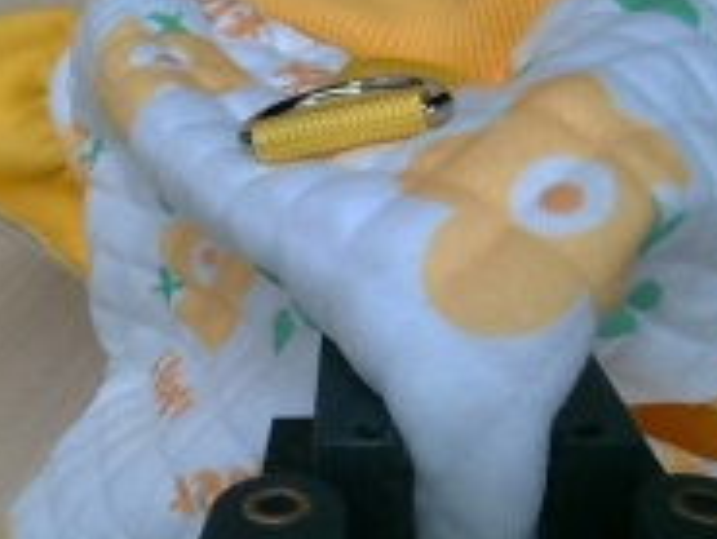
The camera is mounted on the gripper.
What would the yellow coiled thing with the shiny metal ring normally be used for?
It looks like a key ring or keychain, which is normally used for holding keys together.
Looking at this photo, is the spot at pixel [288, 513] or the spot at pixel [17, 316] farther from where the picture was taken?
the spot at pixel [17, 316]
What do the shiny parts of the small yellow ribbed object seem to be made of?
They seem to be made of silvery metal.
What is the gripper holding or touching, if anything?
A white quilted cloth with flowers
